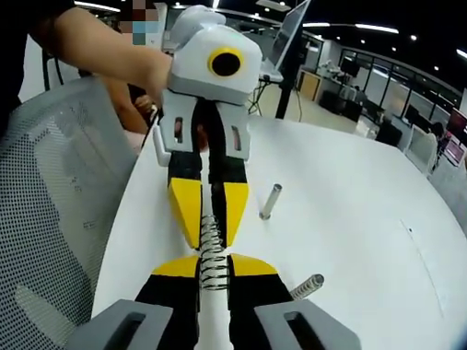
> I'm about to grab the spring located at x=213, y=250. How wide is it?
0.018 m
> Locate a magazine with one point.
not in view
